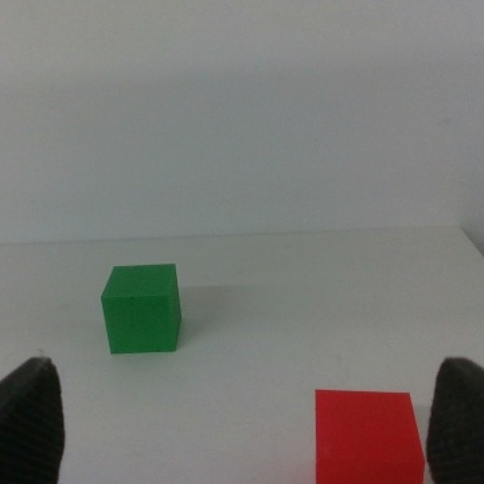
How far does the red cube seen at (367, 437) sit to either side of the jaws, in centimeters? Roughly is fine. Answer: Something like 7 centimeters right.
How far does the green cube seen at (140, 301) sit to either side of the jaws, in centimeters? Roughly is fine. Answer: Something like 6 centimeters left.
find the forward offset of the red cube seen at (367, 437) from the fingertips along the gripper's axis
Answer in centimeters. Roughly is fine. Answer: The red cube seen at (367, 437) is 14 centimeters ahead.
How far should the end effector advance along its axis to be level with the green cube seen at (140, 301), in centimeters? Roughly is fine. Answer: Something like 30 centimeters.
